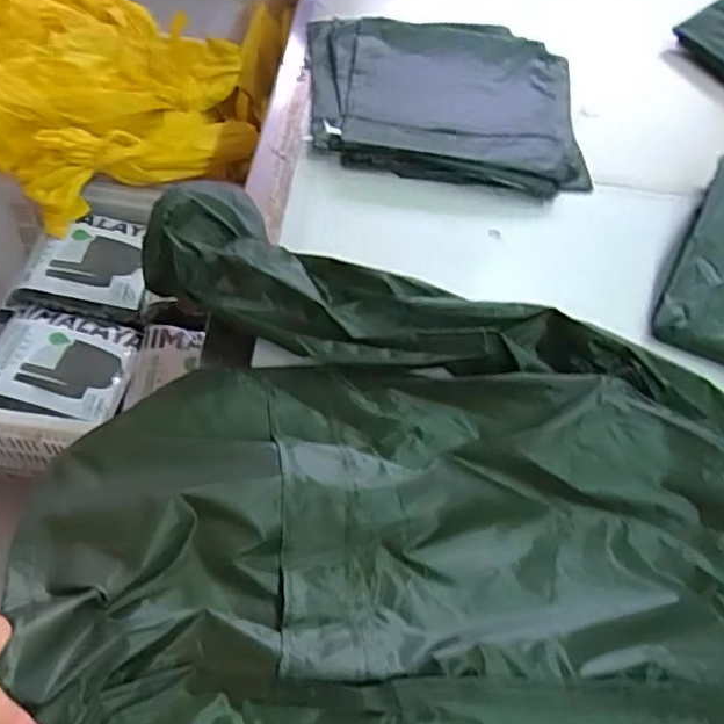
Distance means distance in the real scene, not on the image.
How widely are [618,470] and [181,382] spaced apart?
37.6cm

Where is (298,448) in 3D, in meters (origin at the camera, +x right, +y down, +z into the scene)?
(-0.051, 0.069, 0.510)

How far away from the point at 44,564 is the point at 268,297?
10.81 inches

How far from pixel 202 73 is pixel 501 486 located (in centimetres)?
128.2

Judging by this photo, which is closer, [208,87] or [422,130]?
[422,130]

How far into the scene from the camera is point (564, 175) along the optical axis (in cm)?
78.8

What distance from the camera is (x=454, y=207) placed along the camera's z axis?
746mm

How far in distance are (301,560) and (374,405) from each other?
0.150 metres

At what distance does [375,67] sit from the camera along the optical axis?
87.4 centimetres

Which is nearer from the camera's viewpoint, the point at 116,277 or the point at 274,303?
the point at 274,303

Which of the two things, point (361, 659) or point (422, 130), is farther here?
point (422, 130)

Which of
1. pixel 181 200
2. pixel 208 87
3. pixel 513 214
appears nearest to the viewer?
pixel 181 200

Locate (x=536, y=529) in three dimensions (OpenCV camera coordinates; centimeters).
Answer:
(13.9, 13.5, 52.5)

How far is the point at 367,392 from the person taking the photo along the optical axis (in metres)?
0.565

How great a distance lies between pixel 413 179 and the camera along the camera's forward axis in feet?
2.517

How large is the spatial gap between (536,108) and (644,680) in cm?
69.2

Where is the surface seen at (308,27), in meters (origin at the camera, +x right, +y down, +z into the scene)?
(-0.080, -0.491, 0.957)

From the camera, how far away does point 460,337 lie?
0.554m

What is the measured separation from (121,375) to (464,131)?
0.723 m

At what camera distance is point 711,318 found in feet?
2.151

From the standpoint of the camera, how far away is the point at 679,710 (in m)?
0.450

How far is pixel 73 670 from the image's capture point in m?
0.372

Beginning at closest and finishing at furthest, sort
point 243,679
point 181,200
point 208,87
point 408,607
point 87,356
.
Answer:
point 243,679 → point 408,607 → point 181,200 → point 87,356 → point 208,87
